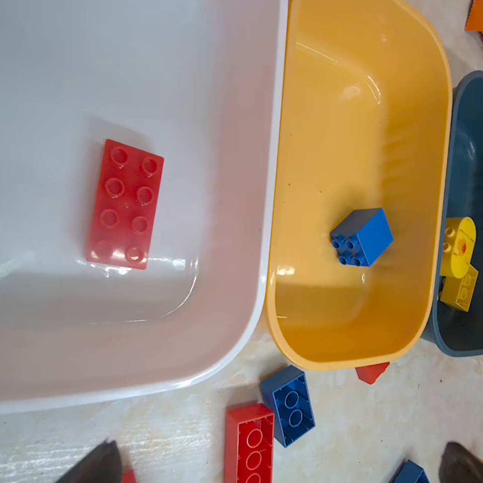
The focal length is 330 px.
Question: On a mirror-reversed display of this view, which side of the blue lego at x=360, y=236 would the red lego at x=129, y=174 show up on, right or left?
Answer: right

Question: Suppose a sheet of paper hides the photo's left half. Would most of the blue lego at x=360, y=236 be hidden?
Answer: no

